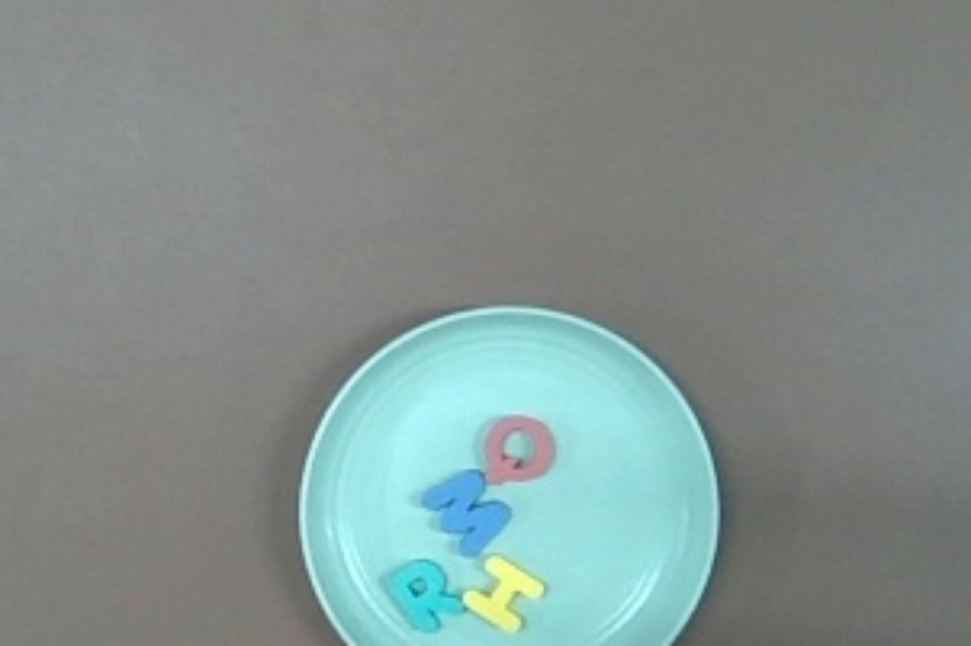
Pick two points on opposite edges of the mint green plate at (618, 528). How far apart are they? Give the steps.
Actual size ≈ 20.0 cm
Edges: (300, 514), (718, 514)
Size in the image = 718 − 300 = 418 px
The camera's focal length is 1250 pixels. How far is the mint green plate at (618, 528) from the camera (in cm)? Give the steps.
Depth = focal length × actual size ÷ size in the image = 1250 × 20.0 ÷ 418 = 59.8 cm
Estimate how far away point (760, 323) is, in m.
0.61
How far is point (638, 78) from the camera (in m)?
0.60
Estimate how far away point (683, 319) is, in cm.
61.0
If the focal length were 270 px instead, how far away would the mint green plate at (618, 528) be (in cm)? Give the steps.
Depth = focal length × actual size ÷ size in the image = 270 × 20.0 ÷ 418 = 12.9 cm
